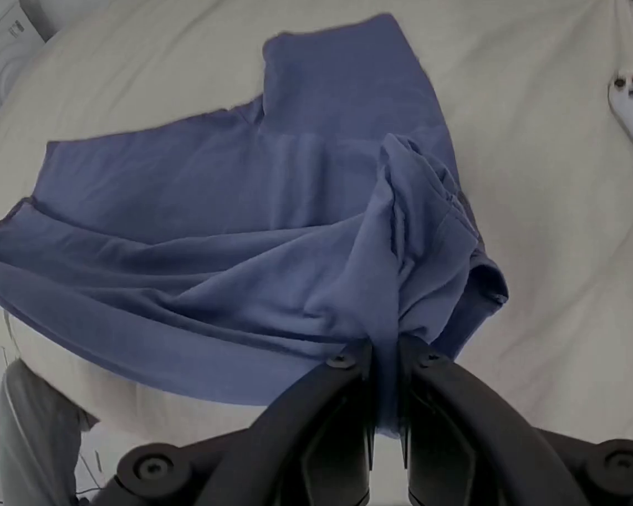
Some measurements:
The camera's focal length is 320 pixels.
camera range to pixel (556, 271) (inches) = 7.0
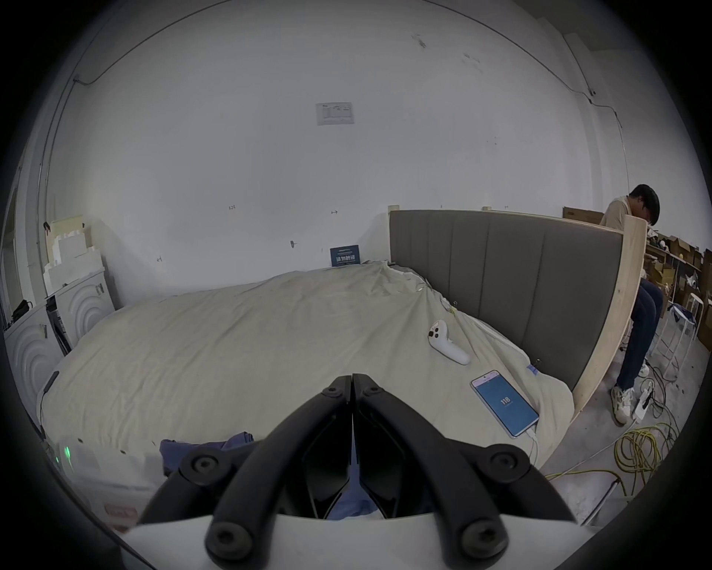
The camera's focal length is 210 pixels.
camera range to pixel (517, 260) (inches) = 14.3
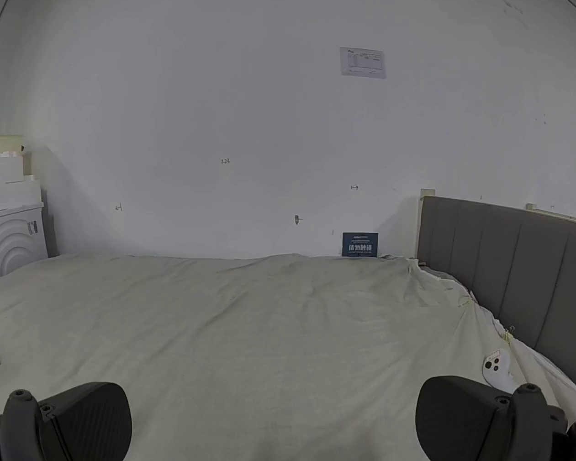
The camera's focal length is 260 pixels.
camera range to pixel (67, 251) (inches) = 51.8
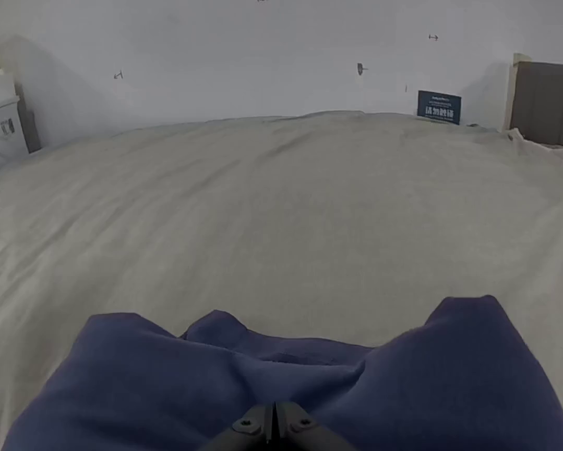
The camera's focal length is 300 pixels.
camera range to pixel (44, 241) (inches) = 11.1
